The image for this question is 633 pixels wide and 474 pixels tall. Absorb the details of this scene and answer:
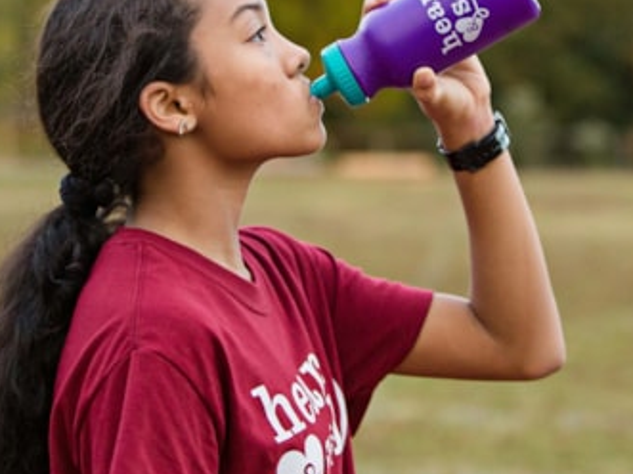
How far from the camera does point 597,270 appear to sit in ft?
52.6

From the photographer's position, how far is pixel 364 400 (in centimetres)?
248

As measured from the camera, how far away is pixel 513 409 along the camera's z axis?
838 centimetres

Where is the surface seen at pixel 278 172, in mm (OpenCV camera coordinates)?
(-949, -1595, 38442)

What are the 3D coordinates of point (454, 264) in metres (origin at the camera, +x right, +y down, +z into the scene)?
(1.44, 0.29, 16.18)

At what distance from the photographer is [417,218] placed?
2282 cm

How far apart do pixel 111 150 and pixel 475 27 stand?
1.93 feet

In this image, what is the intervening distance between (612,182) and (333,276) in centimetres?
3495

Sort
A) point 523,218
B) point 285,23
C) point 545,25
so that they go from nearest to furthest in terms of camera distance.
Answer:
point 523,218 < point 285,23 < point 545,25

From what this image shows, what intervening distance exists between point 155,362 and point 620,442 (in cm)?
612

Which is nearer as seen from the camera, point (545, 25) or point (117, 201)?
point (117, 201)

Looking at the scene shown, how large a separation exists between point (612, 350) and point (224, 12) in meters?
8.90

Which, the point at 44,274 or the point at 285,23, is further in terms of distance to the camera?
the point at 285,23

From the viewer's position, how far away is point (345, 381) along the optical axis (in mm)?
2439

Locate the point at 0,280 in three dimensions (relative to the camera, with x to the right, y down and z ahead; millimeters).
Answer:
(-448, 60, 2213)

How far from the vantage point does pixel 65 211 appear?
2.20 meters

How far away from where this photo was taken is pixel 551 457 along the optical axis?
7.28 meters

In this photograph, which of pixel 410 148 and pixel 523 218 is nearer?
pixel 523 218

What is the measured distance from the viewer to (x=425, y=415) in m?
8.15

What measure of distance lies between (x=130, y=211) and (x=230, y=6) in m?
0.32

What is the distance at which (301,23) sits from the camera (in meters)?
37.3

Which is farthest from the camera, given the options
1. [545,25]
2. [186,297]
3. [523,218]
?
[545,25]

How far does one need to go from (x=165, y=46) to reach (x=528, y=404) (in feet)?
22.1
